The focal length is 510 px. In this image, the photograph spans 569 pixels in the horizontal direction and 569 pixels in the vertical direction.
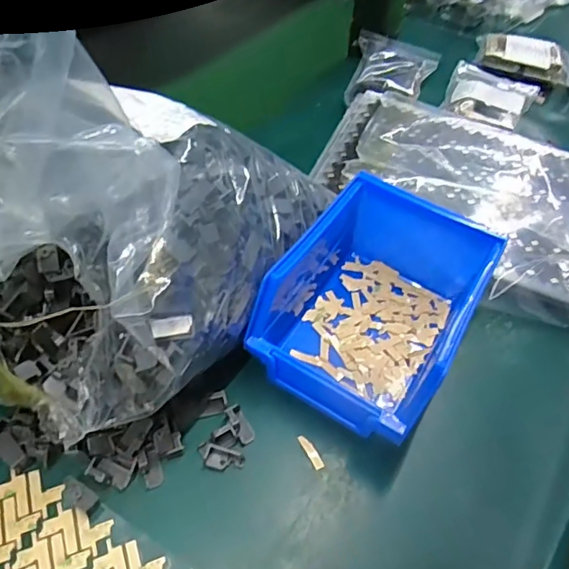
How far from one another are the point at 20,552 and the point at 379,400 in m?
0.207

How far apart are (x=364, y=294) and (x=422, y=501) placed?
5.50 inches

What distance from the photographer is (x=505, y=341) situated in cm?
35.4

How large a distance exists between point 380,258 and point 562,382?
145 millimetres

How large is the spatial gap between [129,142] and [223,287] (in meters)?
0.098

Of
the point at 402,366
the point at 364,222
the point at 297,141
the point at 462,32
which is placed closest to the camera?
the point at 402,366

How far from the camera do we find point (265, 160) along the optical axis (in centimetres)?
32.0

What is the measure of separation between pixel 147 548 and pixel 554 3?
32.76 inches

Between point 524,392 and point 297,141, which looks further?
point 297,141

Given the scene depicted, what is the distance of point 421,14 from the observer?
2.190 ft

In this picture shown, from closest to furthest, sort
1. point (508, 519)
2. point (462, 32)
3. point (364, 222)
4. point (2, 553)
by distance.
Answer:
point (2, 553) → point (508, 519) → point (364, 222) → point (462, 32)

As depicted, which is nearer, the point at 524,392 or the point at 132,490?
the point at 132,490

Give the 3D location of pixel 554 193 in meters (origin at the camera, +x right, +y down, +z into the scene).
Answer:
(0.226, -0.076, 0.429)

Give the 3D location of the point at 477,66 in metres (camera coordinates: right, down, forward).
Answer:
(0.211, -0.239, 0.563)

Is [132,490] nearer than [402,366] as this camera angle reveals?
Yes

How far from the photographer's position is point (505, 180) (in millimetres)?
432

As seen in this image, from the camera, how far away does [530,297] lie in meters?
0.365

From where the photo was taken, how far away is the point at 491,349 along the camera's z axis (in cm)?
35.0

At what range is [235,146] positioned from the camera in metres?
0.306

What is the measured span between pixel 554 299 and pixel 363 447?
0.578ft

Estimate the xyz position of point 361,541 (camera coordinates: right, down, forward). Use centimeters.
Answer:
(4.0, 13.4, 26.8)

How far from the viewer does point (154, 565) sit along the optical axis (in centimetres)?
25.4

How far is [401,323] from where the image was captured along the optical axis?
34.8cm
